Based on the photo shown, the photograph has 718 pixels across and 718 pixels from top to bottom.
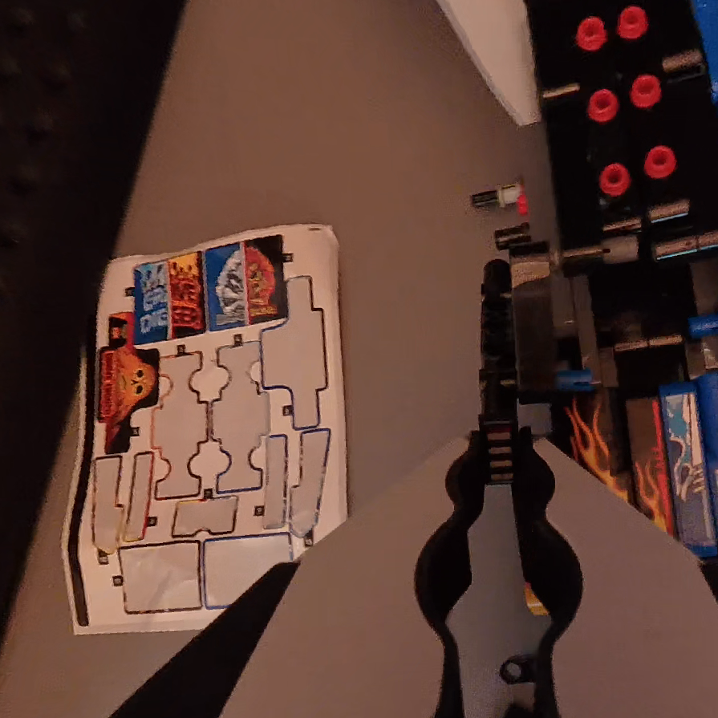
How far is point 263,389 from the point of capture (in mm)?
250

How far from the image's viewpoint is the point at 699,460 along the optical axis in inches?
4.89

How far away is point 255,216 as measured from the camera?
0.278m

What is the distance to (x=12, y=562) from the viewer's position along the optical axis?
0.260 meters
